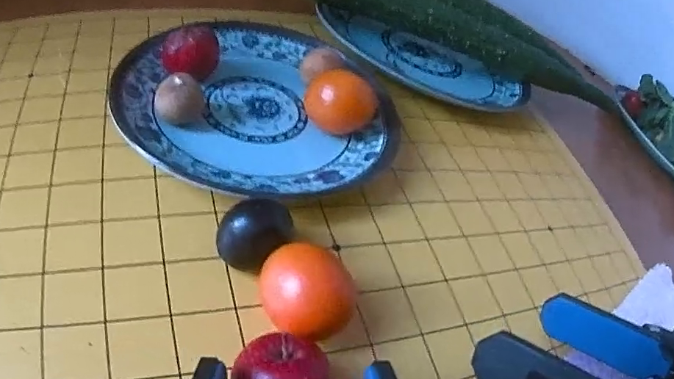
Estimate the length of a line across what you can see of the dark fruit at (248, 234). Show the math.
Real span ≈ 2.9 cm
Endpoints: (222, 258), (282, 205)
Apparent span = √((282 − 222)² + (258 − 205)²) = 80 px
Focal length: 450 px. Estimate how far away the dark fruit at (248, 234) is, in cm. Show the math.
Depth = focal length × real span / apparent span = 450 × 2.9 / 80 = 16.3 cm
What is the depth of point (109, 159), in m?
0.19
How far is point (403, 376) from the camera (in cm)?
16.0
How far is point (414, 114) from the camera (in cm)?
26.2
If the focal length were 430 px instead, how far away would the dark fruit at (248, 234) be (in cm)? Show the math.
Depth = focal length × real span / apparent span = 430 × 2.9 / 80 = 15.6 cm
